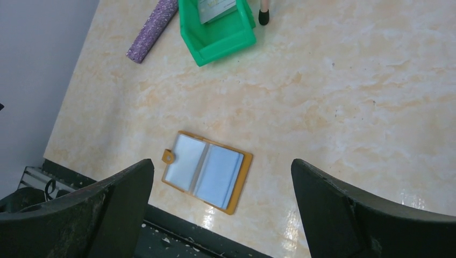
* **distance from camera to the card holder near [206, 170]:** 0.402 meters.
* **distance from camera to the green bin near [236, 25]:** 0.459 meters.
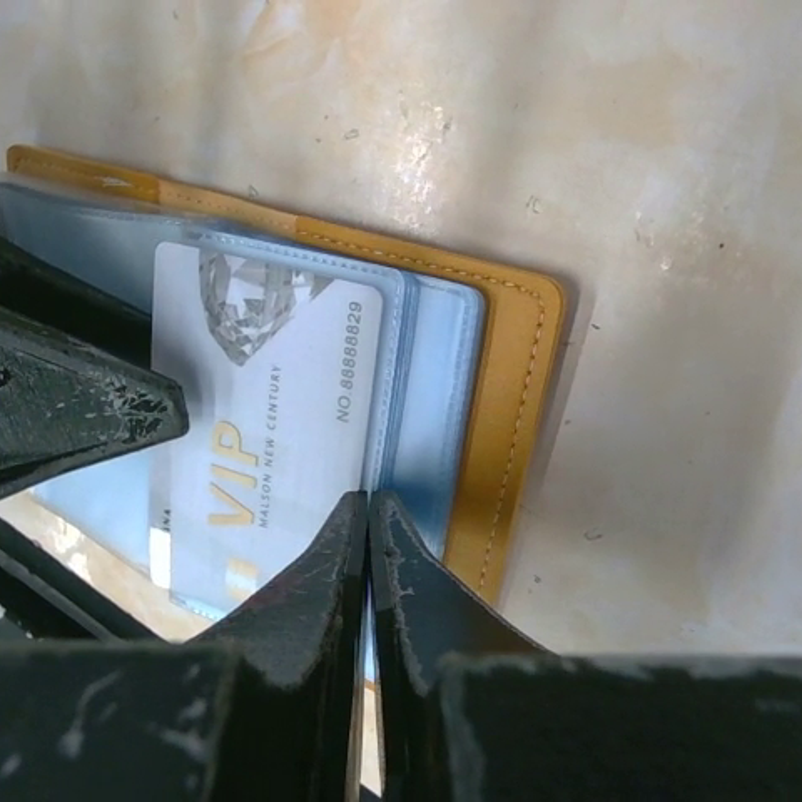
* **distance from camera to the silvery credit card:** 0.148 meters.
